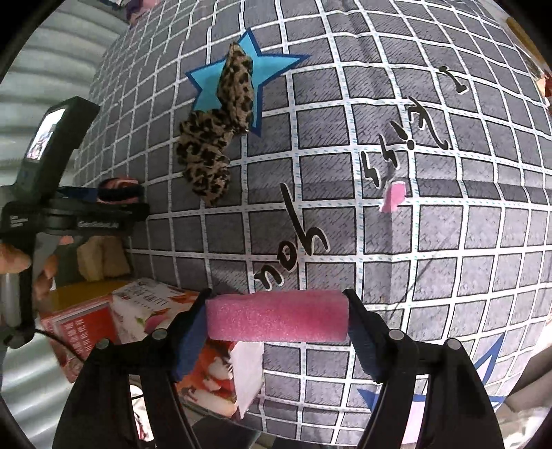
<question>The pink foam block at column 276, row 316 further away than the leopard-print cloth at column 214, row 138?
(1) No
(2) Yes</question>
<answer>(1)</answer>
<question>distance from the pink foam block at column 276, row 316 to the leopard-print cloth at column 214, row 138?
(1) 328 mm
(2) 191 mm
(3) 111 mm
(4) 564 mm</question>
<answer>(3)</answer>
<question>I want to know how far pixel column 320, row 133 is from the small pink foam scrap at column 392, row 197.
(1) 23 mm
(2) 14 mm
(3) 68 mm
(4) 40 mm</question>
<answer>(3)</answer>
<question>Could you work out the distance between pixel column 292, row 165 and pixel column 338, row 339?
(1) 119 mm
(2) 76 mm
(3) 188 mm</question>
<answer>(1)</answer>
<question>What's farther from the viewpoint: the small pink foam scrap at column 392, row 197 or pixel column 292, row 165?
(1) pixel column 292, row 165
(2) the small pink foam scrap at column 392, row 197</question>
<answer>(1)</answer>
